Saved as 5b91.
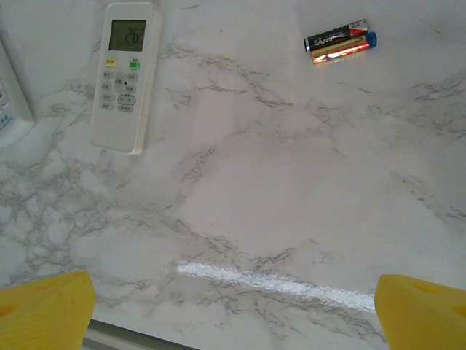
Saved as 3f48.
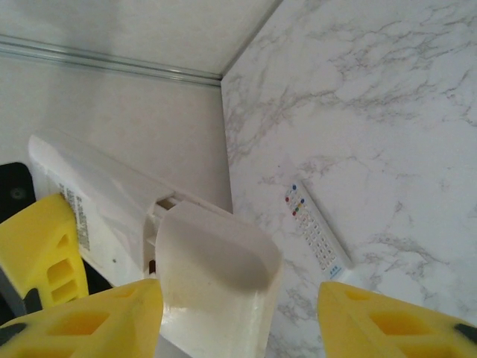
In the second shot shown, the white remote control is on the right.
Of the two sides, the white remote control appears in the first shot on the left.
